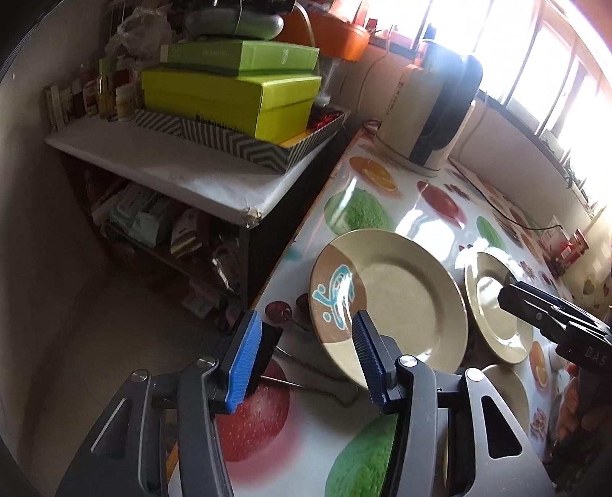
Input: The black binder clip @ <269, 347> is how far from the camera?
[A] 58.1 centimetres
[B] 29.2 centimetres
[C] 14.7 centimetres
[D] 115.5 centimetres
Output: [C] 14.7 centimetres
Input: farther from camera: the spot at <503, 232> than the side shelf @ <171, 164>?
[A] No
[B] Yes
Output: [B] Yes
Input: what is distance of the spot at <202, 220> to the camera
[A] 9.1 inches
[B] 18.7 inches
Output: [B] 18.7 inches
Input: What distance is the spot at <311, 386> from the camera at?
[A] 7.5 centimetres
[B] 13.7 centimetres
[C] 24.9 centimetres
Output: [B] 13.7 centimetres
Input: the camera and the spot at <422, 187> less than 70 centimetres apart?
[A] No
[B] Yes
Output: [B] Yes
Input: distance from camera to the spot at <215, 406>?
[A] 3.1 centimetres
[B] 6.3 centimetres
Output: [B] 6.3 centimetres
